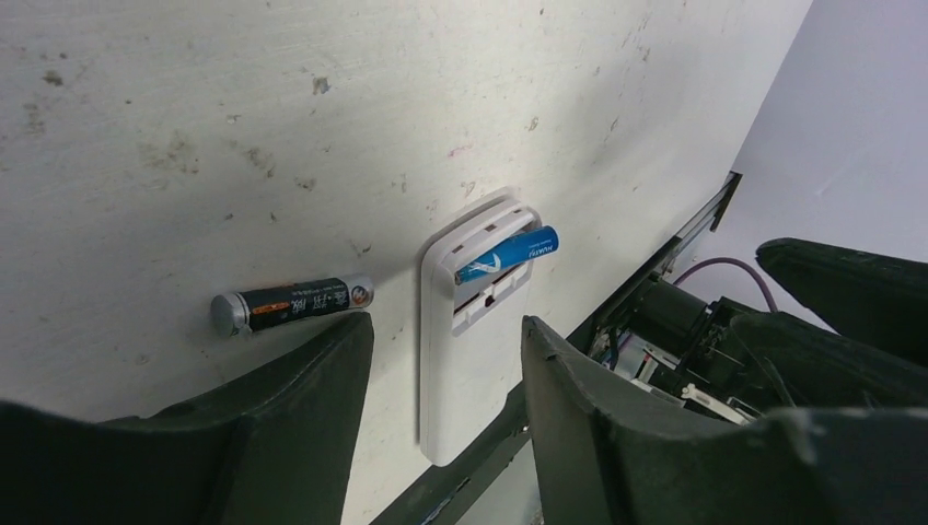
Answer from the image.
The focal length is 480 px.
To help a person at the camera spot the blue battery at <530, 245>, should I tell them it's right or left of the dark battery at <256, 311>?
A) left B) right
B
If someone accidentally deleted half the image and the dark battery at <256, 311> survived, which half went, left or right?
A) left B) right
B
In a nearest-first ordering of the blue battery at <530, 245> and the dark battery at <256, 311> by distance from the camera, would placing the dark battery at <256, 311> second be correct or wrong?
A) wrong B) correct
A
